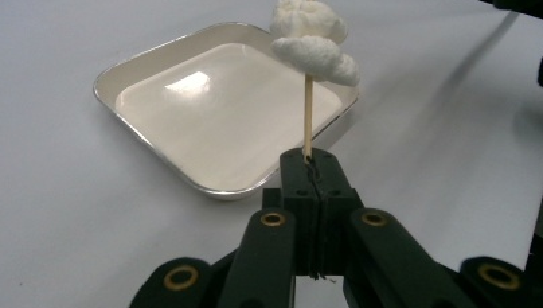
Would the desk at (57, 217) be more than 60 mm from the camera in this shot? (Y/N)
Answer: Y.
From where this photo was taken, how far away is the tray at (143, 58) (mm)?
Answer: Approx. 224 mm.
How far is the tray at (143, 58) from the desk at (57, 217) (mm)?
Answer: Approx. 129 mm.
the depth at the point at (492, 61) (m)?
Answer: Approx. 0.302 m.
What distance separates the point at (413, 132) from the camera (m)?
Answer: Approx. 0.219 m.
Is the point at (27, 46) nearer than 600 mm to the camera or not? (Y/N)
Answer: Y.
